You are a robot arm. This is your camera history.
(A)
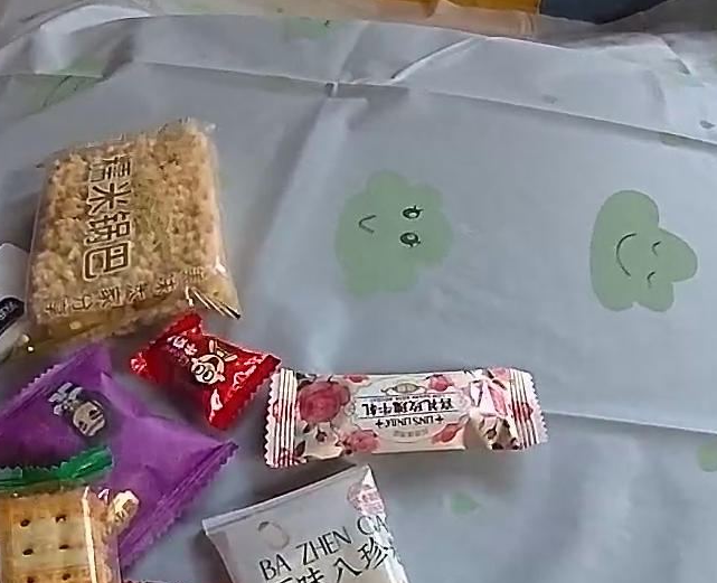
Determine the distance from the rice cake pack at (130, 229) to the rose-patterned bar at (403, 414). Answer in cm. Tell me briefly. Around 12.3 cm, point to point.
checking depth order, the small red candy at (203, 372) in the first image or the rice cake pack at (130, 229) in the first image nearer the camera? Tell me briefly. The small red candy, it seems.
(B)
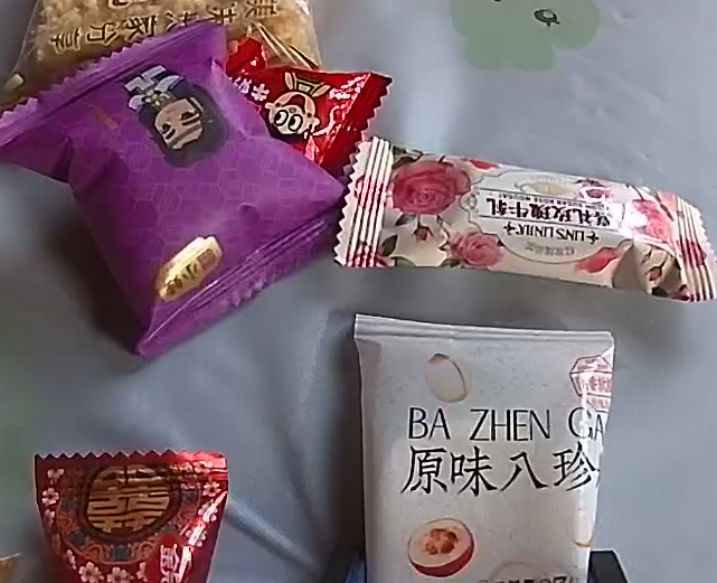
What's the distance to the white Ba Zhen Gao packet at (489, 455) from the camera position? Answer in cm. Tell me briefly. 11.4 cm.
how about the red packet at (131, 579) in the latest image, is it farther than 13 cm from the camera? No.
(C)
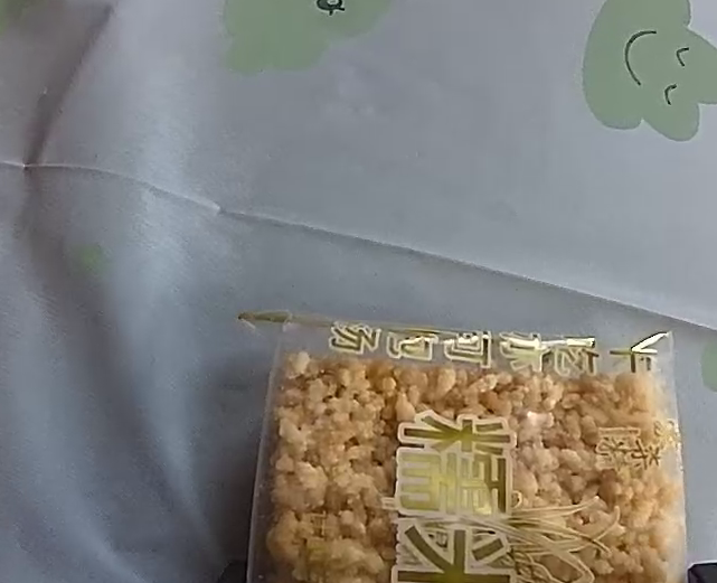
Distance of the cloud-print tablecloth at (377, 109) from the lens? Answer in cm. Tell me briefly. Roughly 15.9 cm.
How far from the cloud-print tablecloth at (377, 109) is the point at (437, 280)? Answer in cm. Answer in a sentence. It's about 4.7 cm.
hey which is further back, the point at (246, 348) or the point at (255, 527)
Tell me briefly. The point at (246, 348), by depth.
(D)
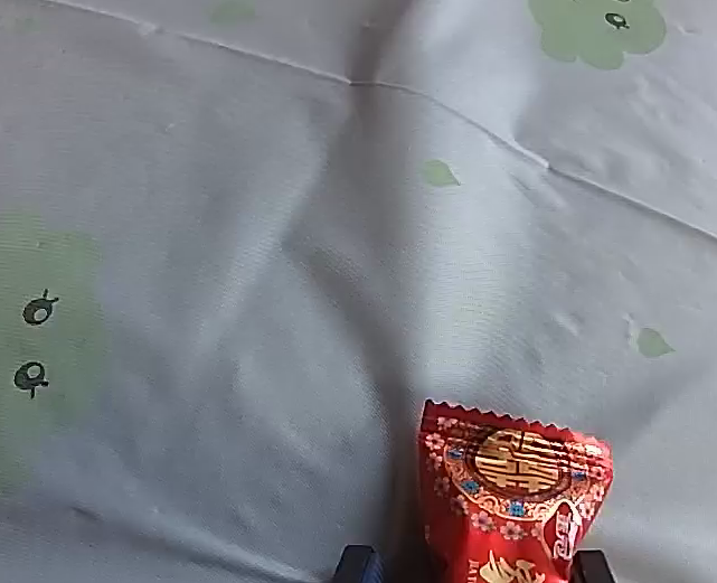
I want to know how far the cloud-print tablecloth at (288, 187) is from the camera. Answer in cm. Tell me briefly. Roughly 15.2 cm from the viewpoint.
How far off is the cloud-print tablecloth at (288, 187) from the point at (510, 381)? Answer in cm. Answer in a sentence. The distance is about 6.4 cm.
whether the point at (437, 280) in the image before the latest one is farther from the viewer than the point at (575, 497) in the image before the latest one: Yes.
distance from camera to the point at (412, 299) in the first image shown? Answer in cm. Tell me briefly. 24.5 cm, roughly.
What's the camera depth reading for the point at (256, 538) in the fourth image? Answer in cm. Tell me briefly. Somewhere near 11.7 cm.
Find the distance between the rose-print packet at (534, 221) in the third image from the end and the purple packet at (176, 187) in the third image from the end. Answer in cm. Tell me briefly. Close to 7.1 cm.
